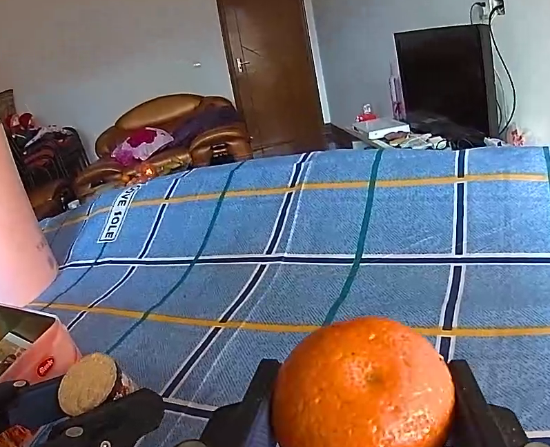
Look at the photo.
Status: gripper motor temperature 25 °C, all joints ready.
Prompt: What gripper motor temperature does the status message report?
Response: The gripper motor temperature is reported as 25 °C.

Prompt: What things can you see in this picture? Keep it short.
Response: Orange fruit, checked tablecloth, cork-topped item, sofa, door, TV.

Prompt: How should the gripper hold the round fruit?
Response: Gently around its sides, without squeezing hard.

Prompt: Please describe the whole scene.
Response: An orange fruit sits between the dark gripper fingers, above a table covered with a blue checked cloth. A cork-topped item, a pink box and a pink cylindrical object are on the left. Behind the table are a brown leather sofa, a brown door and a black television.

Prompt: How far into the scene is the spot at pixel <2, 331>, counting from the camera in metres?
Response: 0.34

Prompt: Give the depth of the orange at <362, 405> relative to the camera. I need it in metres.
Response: 0.08

